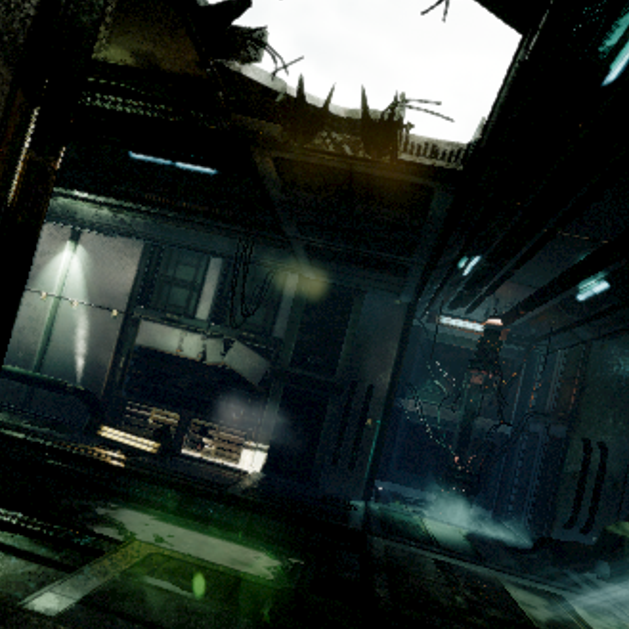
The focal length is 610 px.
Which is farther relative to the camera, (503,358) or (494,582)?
(503,358)

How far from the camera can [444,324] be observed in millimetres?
16151

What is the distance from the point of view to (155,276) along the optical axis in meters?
13.8

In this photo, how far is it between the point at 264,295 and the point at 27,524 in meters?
7.57

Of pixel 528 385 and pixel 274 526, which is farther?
pixel 528 385

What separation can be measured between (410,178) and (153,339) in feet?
28.3

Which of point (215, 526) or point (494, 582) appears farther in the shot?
point (215, 526)

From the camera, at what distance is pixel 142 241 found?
1390cm

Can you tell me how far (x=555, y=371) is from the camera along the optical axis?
15.0 meters

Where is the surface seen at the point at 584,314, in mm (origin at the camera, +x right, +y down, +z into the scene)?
(5345, 23, 12611)

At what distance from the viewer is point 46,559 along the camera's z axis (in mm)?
4942

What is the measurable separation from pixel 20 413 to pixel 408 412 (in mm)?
9534

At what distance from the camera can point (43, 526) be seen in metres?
5.78

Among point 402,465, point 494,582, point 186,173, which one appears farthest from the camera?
point 402,465

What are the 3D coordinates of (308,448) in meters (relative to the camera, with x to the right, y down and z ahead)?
(-0.16, 2.82, 12.73)

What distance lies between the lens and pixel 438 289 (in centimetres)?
1281

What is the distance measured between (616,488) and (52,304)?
12678mm

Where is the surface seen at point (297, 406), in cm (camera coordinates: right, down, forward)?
(-41, 196, 1289)

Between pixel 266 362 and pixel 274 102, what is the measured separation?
26.2ft

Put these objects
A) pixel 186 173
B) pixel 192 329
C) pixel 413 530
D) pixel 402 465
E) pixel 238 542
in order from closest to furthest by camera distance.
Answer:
pixel 238 542
pixel 186 173
pixel 413 530
pixel 192 329
pixel 402 465

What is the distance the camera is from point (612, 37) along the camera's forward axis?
182 inches

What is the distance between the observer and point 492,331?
14.2 metres

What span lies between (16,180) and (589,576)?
1112cm
